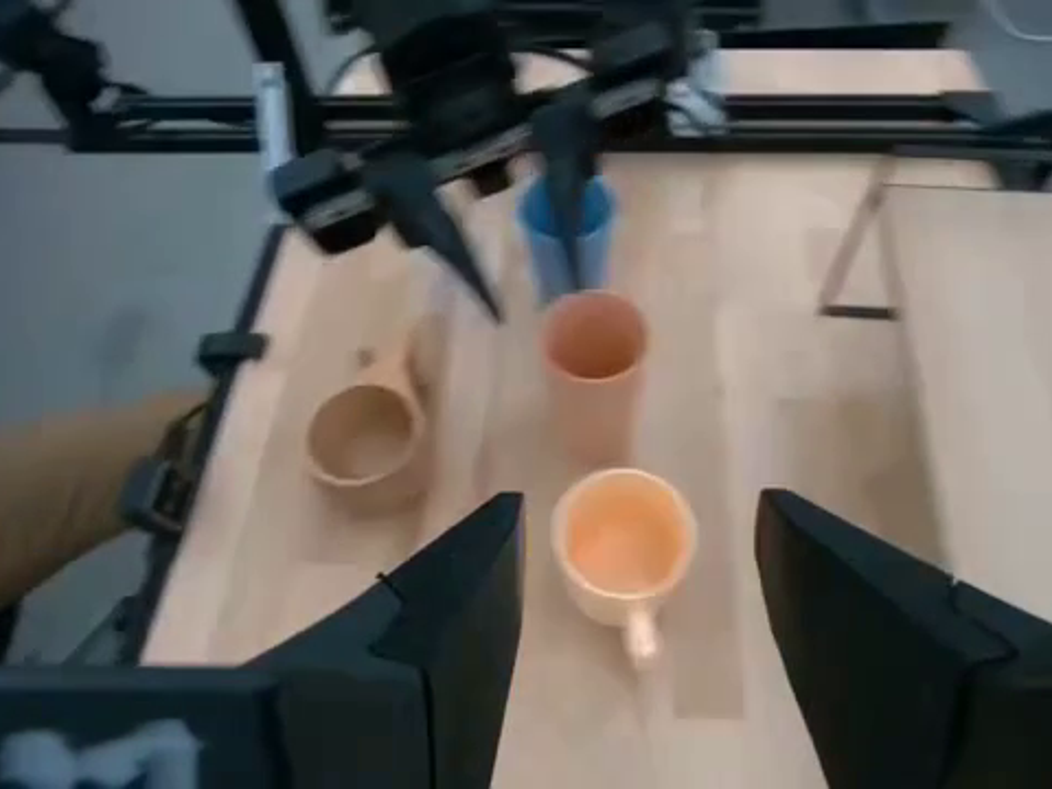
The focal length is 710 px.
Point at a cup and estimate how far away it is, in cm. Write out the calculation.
Location: (623, 518)
Endpoints: (593, 619), (644, 472)
Span in the image = √((644 − 593)² + (619 − 472)²) = 156 px
Real span ≈ 10.0 cm
Depth = focal length × real span / span in the image = 710 × 10.0 / 156 = 45.5 cm
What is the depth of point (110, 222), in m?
1.841
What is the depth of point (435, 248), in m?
0.305
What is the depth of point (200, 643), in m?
0.499
